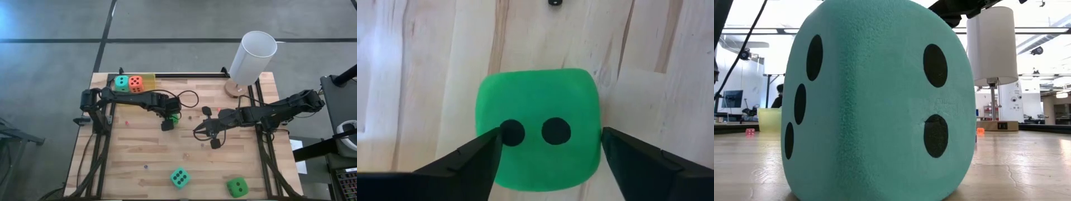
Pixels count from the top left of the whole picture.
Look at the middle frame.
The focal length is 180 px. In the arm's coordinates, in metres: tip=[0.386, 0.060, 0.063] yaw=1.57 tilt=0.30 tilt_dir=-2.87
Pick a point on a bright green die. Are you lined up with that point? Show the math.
Bright green die: pixel (538, 131)
Where the gripper would land: (553, 133)
Gap right in the image ≈ -0.009 m
Gap up in the image ≈ 0.001 m
Image right, in the arm's axes = (cos(yaw), sin(yaw)) = (cos(1.57), sin(1.57)) = (0.001, 1.000)
Image up, in the arm's axes = (-sin(yaw), cos(yaw)) = (-1.000, 0.001)
Move = gap right · image right + gap up · image up = -0.009 · (0.001, 1.000) + 0.001 · (-1.000, 0.001) = (-0.001, -0.009) m
Target = tip + move = (0.386, 0.060) + (-0.001, -0.009) = (0.385, 0.051) m
Distance to move = √((-0.001)² + (-0.009)²) = 0.009 m
Lined up (within 0.02 m)? 0.009 < 0.02, so yes
